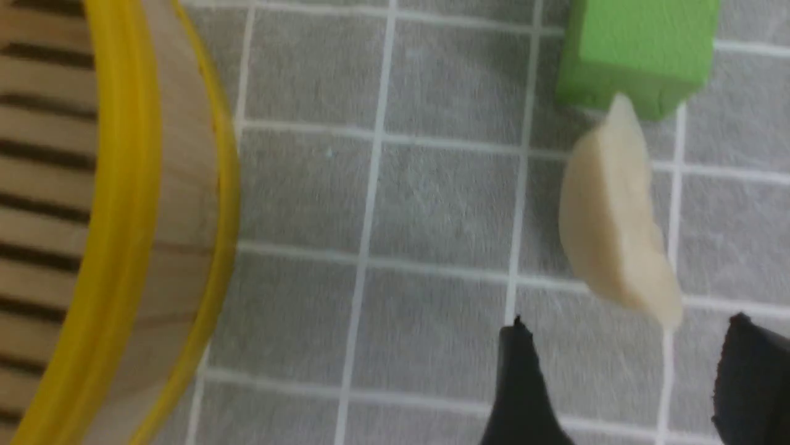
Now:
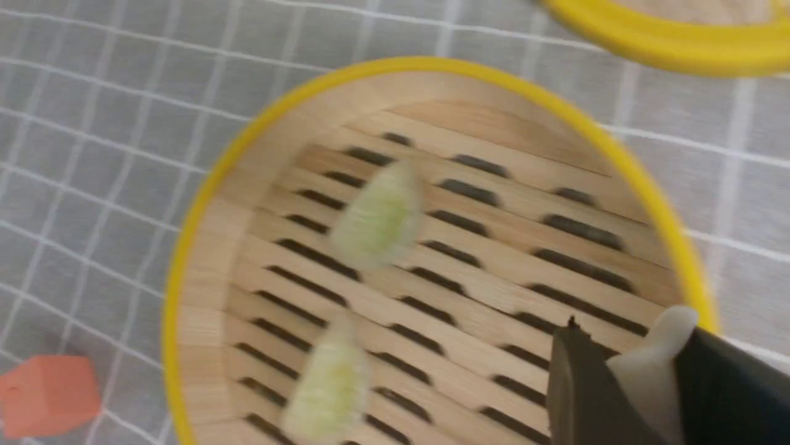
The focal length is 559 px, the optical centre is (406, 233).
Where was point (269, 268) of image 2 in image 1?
out of view
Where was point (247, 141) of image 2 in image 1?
out of view
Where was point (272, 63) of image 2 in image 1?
out of view
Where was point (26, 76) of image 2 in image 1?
out of view
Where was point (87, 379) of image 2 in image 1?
out of view
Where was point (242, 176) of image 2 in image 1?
out of view
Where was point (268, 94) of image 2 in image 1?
out of view
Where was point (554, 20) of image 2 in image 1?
out of view
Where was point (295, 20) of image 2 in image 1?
out of view
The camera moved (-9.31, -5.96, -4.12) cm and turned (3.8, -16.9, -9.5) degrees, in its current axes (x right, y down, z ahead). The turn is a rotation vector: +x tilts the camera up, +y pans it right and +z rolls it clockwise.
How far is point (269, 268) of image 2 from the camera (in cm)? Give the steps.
In image 1: out of view, so can't triangulate
Estimated depth ≈ 27.4 cm
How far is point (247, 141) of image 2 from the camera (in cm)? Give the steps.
In image 1: out of view, so can't triangulate
Estimated depth ≈ 26.0 cm
